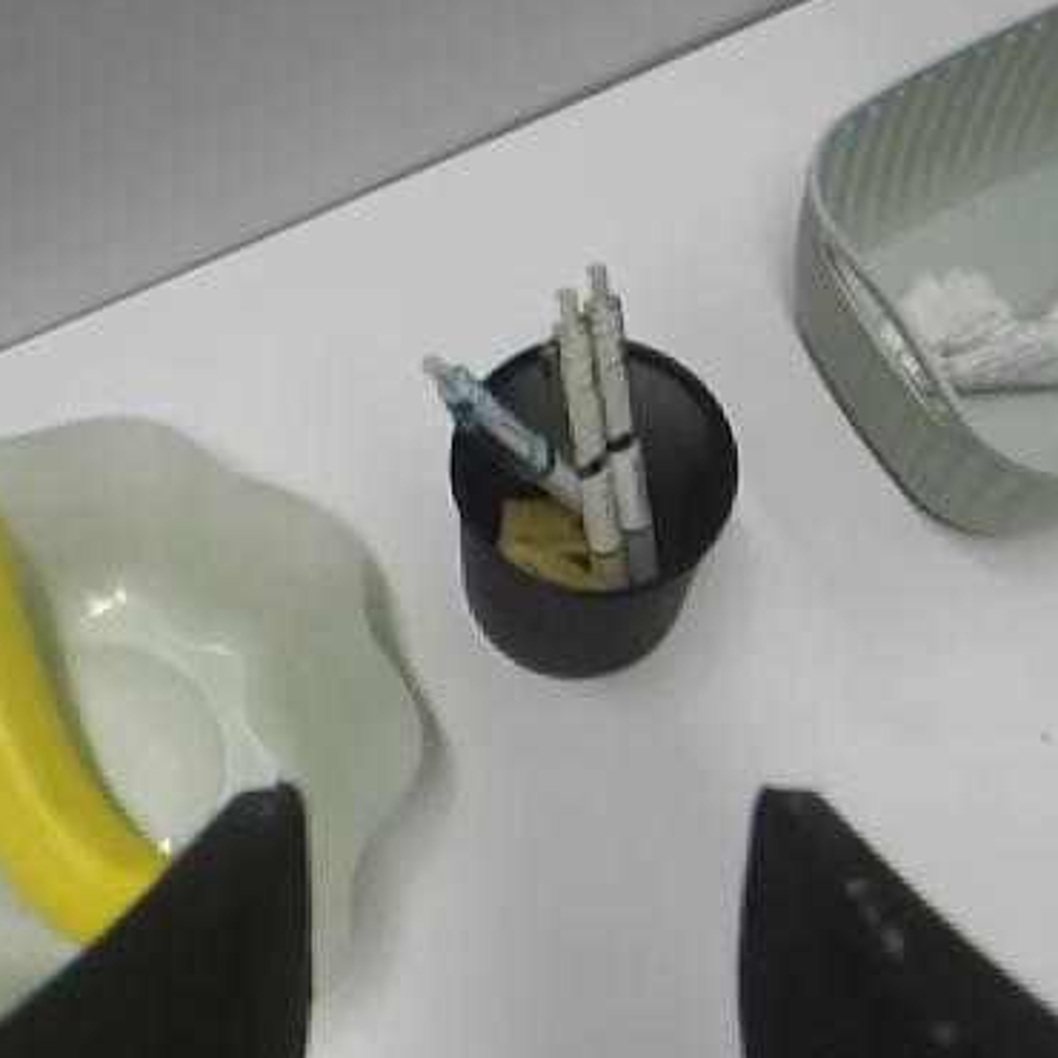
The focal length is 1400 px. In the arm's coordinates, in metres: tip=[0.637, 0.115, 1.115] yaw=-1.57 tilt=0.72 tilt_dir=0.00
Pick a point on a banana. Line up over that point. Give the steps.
Banana: pixel (64, 842)
Spot straight below the gripper: (503, 1003)
Error right in the picture ≈ -0.130 m
Error up in the picture ≈ 0.044 m
Picture right, in the arm's axes = (cos(yaw), sin(yaw)) = (cos(-1.57), sin(-1.57)) = (0.001, -1.000)
Picture up, in the arm's axes = (-sin(yaw), cos(yaw)) = (1.000, 0.001)
Move = error right × picture right + error up × picture up = -0.130 × (0.001, -1.000) + 0.044 × (1.000, 0.001) = (0.044, 0.130) m
Goal = tip + move = (0.637, 0.115) + (0.044, 0.130) = (0.681, 0.245) m
Length of the move = √(0.044² + 0.130²) = 0.137 m
Lined up already (within 0.02 m)? 0.137 ≥ 0.02, so no
